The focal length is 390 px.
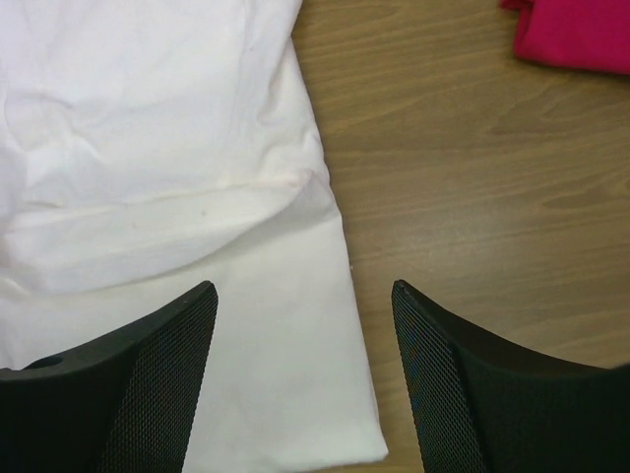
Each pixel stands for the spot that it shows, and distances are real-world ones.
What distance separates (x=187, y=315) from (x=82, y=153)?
245 mm

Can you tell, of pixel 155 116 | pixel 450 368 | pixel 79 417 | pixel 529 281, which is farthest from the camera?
pixel 155 116

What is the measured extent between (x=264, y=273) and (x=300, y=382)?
0.264 ft

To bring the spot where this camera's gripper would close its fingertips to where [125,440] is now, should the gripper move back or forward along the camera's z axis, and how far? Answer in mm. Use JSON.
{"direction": "back", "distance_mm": 68}

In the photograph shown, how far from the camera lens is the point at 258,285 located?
0.28m

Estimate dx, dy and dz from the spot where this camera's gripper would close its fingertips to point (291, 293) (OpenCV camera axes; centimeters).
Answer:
(-1.2, 1.9, 12.6)

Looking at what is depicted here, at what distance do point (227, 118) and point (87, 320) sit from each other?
17.5 cm

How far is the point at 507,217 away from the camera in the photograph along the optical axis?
0.27 metres

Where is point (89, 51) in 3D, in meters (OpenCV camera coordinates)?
(-0.182, -0.148, 0.303)

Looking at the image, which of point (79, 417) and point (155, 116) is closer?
point (79, 417)

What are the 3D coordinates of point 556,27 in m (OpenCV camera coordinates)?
(0.158, -0.140, 0.253)

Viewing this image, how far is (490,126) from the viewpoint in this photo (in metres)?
0.28

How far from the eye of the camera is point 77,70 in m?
0.30

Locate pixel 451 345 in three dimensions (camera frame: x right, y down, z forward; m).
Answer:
(0.030, 0.024, 0.086)

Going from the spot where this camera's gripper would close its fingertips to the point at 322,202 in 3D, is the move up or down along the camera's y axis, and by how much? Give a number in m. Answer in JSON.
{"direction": "up", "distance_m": 0.045}

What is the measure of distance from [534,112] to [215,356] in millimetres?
286

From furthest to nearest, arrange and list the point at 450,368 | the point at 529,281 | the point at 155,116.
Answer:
the point at 155,116 → the point at 529,281 → the point at 450,368

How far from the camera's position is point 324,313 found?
27.1cm

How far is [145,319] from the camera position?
4.14 inches

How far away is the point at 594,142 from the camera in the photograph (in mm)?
270

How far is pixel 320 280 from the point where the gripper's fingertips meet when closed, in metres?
0.12

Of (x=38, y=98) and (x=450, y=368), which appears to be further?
(x=38, y=98)

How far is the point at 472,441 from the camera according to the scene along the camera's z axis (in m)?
0.07

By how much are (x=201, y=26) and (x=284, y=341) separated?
0.25 meters

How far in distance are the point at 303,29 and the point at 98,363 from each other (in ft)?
0.94

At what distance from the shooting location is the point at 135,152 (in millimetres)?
292

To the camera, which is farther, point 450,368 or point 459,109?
point 459,109
